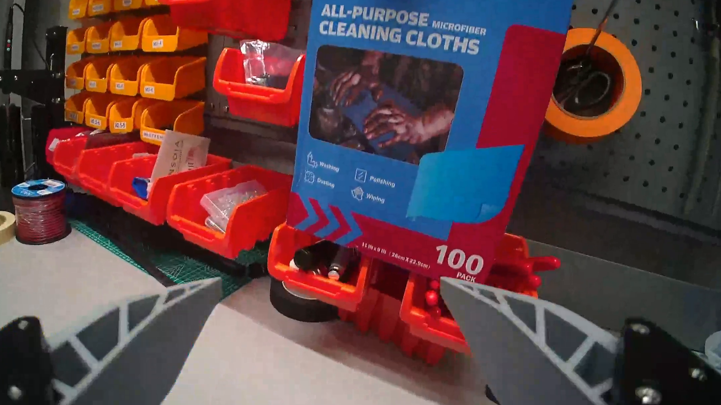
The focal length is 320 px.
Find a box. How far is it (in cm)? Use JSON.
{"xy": [436, 50], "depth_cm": 21.1}
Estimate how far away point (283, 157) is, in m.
0.525
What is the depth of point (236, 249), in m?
0.379
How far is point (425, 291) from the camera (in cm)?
27.7
